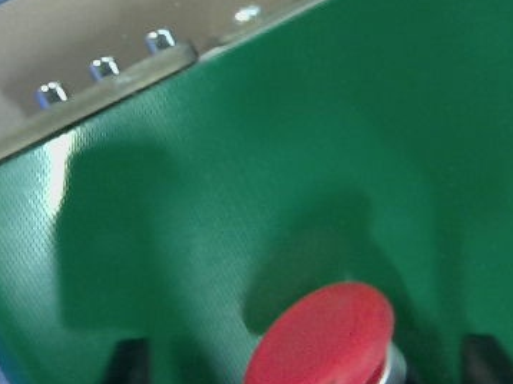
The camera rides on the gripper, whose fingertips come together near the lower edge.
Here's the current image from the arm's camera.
Left or right of the gripper: the green conveyor belt at pixel (467, 136)? Return JSON.
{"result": "right"}
From the tips of the fingers, how far is it to the red-capped button at pixel (318, 361)? Use cm. No need to be exact. Return JSON.
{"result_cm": 1}
Need depth of the green conveyor belt at pixel (467, 136) from the camera. Use cm. No need to be exact. Return JSON.
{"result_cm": 16}
